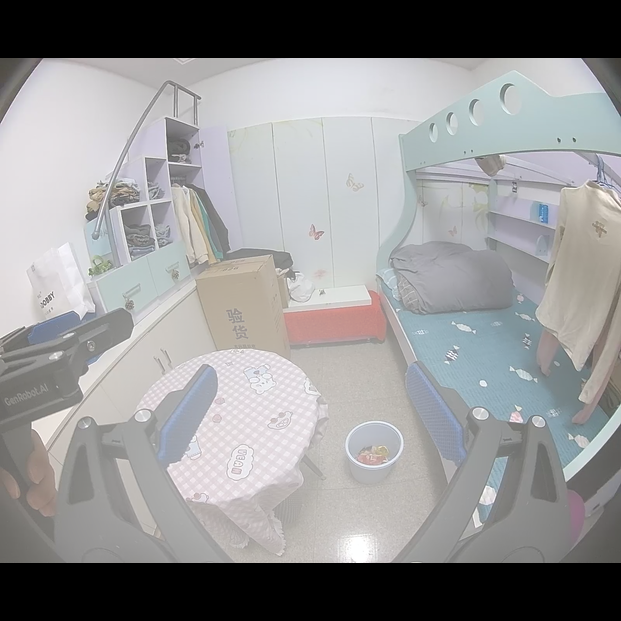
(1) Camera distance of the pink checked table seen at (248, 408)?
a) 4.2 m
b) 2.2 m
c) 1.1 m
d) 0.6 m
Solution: d)
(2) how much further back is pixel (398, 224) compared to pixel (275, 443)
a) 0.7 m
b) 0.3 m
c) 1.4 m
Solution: c)
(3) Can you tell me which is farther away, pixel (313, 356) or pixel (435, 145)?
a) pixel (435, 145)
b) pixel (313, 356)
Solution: b)
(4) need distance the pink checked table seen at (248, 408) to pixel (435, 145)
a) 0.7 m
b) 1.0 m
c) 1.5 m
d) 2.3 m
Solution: c)
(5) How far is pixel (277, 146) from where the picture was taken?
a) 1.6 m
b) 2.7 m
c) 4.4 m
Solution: a)
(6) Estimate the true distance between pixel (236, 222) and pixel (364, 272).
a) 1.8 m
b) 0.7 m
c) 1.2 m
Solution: c)
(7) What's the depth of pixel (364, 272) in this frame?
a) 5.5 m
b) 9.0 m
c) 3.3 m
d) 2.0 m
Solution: d)
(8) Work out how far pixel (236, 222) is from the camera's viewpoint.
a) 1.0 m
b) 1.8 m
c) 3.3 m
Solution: b)
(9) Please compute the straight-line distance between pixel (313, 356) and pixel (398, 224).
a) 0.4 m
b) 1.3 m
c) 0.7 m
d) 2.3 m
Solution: b)
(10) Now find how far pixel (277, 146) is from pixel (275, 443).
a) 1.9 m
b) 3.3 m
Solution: a)
